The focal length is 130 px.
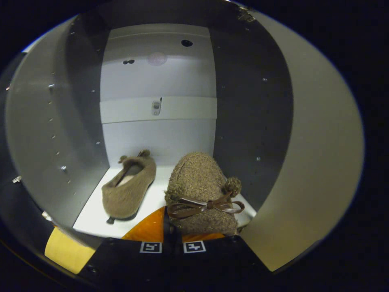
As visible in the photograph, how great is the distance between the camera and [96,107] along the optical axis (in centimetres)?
27.6

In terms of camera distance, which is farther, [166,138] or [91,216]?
[166,138]

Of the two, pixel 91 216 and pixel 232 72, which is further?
pixel 232 72

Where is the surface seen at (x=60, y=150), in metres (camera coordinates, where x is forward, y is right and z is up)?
(0.137, -0.223, -0.007)

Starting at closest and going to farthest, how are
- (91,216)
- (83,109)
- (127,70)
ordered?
(91,216) < (83,109) < (127,70)

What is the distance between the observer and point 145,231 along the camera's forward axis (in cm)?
8.0

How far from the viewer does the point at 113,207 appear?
16.5 centimetres

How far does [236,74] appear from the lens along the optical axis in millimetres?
252

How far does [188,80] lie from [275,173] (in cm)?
33.9

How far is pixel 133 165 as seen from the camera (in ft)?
1.03

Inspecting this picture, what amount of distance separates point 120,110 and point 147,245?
371 millimetres

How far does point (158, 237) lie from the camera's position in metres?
0.07

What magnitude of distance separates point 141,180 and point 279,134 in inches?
10.51

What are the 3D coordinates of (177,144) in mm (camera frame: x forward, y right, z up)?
(398, -49, 5)

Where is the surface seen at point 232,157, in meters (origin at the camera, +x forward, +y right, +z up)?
(0.323, 0.096, -0.032)

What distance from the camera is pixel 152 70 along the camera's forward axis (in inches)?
11.99

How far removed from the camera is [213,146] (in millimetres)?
429

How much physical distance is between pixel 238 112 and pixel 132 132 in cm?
29.0

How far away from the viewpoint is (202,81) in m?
0.35

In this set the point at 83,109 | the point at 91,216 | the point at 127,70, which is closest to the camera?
the point at 91,216

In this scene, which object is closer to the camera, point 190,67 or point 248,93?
point 248,93

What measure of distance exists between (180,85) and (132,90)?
5.28 inches

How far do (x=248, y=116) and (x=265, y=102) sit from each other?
0.06 m
